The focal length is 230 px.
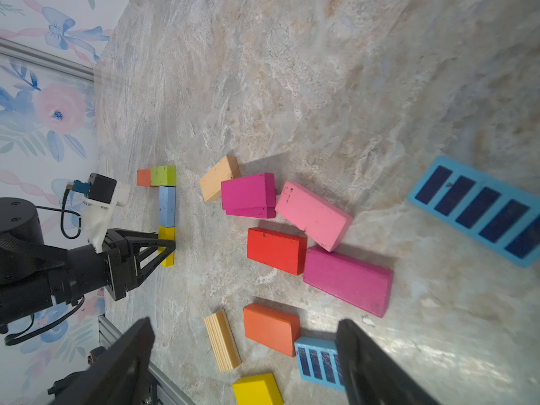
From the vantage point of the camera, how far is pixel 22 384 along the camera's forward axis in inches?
20.69

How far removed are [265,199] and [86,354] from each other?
82.7 centimetres

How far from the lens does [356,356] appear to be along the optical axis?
81 millimetres

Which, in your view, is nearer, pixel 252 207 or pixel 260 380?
pixel 252 207

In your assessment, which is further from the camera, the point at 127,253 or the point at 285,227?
the point at 127,253

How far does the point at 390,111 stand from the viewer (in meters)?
0.170

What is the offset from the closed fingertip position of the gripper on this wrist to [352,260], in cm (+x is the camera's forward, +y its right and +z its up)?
(8.4, 7.0, 1.0)

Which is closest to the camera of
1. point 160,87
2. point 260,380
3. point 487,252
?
point 487,252

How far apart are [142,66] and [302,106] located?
0.391 metres

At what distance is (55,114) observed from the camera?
62.1cm

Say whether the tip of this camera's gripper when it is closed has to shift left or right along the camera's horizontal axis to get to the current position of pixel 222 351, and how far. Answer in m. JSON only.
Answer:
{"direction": "left", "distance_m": 0.049}

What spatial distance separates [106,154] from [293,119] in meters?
0.595

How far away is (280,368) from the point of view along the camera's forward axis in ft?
0.766

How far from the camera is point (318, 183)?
20.4 centimetres

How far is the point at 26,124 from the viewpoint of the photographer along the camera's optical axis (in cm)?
57.0

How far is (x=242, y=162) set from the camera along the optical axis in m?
0.260

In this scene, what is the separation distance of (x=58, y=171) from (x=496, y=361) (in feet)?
2.988

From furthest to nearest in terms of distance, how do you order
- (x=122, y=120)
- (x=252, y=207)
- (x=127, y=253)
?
(x=122, y=120) → (x=127, y=253) → (x=252, y=207)

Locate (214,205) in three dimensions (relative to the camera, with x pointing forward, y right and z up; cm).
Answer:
(29.4, -7.5, -0.3)

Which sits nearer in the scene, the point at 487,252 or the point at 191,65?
the point at 487,252

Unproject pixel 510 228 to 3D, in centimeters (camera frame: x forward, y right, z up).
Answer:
(12.6, 11.9, -1.2)

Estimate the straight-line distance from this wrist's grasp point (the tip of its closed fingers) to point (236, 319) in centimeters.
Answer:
19.8

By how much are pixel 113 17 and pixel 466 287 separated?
782mm

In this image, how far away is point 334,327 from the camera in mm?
198

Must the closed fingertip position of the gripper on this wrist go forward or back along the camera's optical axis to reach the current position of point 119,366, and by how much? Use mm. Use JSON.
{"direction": "back", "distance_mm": 28}

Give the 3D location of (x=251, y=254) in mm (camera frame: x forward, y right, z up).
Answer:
(235, -21, -50)

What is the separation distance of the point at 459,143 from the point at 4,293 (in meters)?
0.405
